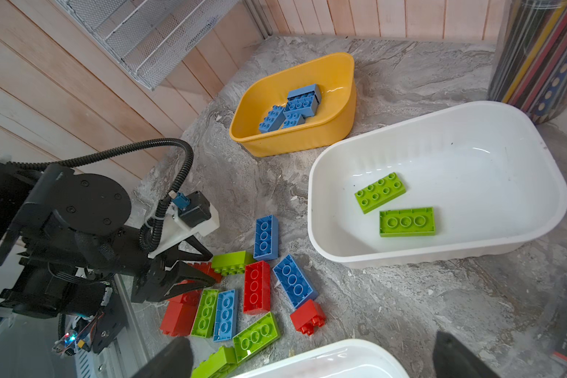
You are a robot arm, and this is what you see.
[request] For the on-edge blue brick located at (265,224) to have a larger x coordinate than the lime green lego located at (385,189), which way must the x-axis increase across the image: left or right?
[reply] Left.
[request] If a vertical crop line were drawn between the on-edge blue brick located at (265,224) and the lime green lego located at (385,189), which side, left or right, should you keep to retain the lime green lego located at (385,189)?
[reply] Right.
